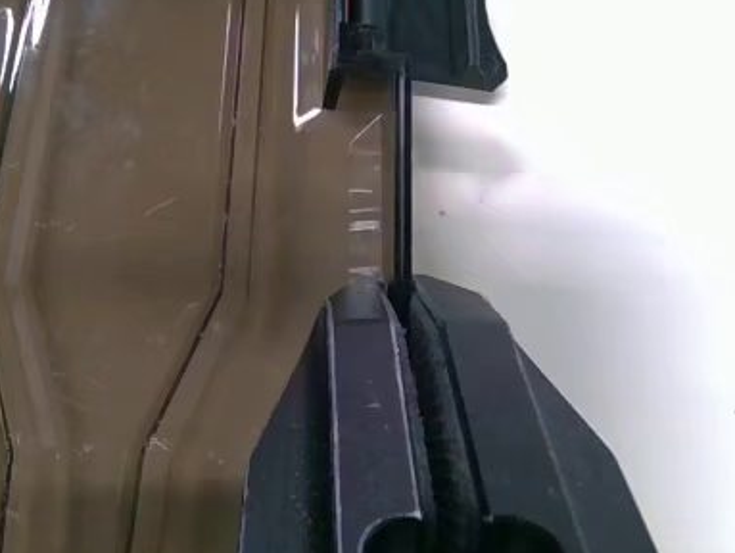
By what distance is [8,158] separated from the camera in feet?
0.360

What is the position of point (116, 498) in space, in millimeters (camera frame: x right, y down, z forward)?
(-32, 29, 95)

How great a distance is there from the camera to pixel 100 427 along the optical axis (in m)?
0.098

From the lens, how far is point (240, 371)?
10.4cm

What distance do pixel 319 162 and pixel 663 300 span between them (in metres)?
0.068

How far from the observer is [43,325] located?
10.2cm

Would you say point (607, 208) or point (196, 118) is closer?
point (196, 118)

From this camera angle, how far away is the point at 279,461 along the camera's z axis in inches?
2.55

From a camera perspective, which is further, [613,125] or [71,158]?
[613,125]

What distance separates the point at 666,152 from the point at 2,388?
5.05 inches

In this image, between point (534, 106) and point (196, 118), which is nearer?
point (196, 118)

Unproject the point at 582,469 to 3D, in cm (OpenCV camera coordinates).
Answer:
(1.8, 1.6, 6.5)

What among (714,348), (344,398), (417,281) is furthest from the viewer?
(714,348)

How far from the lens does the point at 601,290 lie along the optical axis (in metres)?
0.139

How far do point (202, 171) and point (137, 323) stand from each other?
0.085 feet

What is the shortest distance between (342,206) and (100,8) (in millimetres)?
53

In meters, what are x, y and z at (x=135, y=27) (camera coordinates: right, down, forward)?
(-0.038, -0.041, 0.121)

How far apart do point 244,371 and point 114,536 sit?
27 millimetres

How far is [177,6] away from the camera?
0.124 m

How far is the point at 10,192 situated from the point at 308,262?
0.149ft

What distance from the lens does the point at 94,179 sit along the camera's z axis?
111 millimetres

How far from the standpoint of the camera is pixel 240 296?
0.356 ft

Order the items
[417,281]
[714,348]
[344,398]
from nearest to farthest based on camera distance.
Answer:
[344,398] < [417,281] < [714,348]
